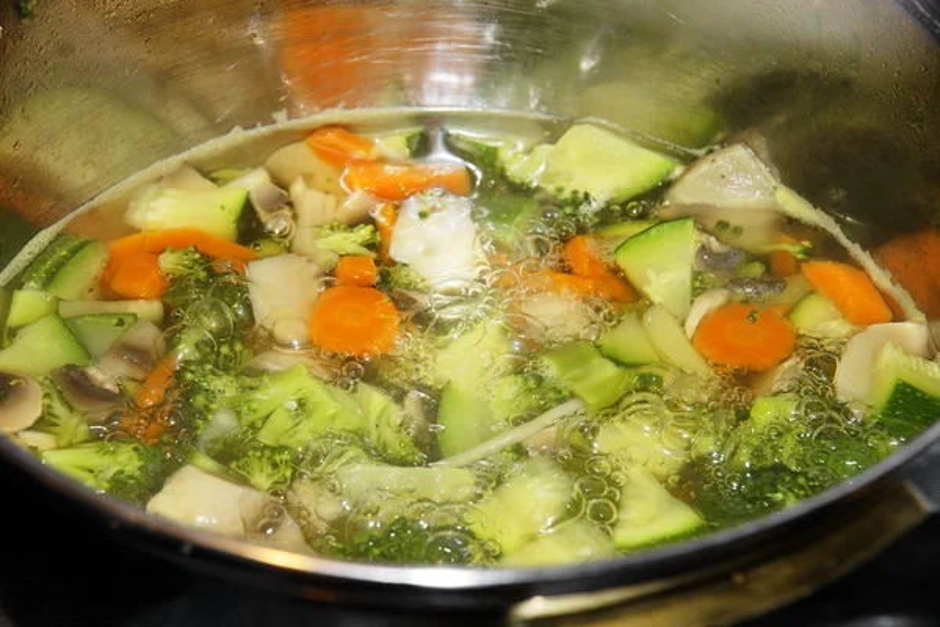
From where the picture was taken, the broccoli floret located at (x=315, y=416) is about 371 millimetres away.
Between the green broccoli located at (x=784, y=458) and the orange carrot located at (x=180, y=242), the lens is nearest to the green broccoli.
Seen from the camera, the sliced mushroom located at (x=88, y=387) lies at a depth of 378 millimetres.
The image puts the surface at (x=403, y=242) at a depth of 432 millimetres.
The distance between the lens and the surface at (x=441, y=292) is 421 millimetres.
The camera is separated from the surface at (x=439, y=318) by 409 millimetres.
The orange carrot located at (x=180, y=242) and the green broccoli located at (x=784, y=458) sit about 193 millimetres from each other.
